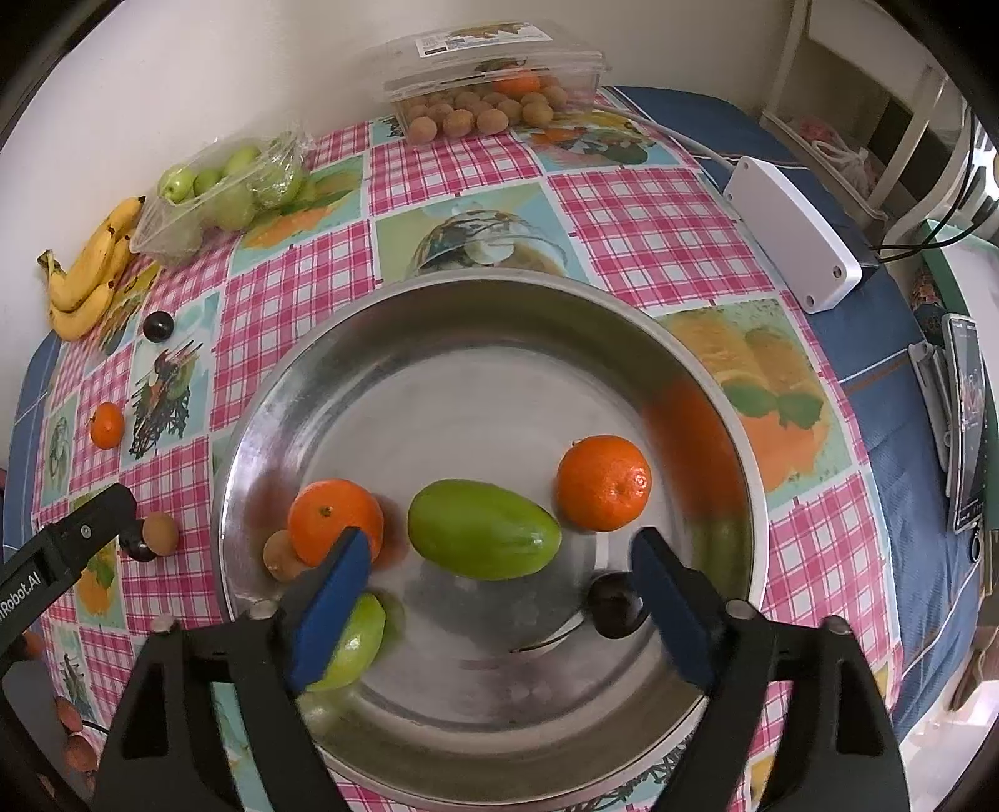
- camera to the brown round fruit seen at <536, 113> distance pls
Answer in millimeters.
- Approximately 241 millimeters.
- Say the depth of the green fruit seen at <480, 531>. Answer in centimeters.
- Approximately 12.9 centimeters.
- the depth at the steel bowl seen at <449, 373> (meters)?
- 0.182 meters from the camera.
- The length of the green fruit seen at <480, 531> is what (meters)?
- Best guess, 0.057 meters.
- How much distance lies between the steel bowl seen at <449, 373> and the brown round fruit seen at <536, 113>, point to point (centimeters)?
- It's about 25.2 centimeters.
